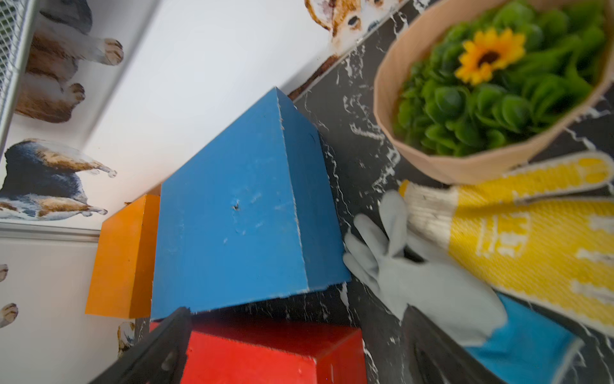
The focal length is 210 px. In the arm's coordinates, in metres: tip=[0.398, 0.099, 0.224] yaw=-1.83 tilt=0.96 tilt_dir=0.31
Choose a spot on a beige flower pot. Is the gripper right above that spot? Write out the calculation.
Beige flower pot: pixel (465, 166)
Where the gripper would land: (400, 287)
Gap right in the image ≈ 0.072 m
Gap up in the image ≈ 0.084 m
Image right, in the arm's axes = (cos(yaw), sin(yaw)) = (cos(-1.83), sin(-1.83)) = (-0.256, -0.967)
Image up, in the arm's axes = (-sin(yaw), cos(yaw)) = (0.967, -0.256)
Move = gap right * image right + gap up * image up = 0.072 * (-0.256, -0.967) + 0.084 * (0.967, -0.256) = (0.063, -0.091) m
Goal = tip + move = (0.398, 0.099) + (0.063, -0.091) = (0.461, 0.008) m
Distance to move = sqrt(0.063^2 + (-0.091)^2) = 0.111 m
Lined up (within 0.02 m)? 0.111 >= 0.02, so no
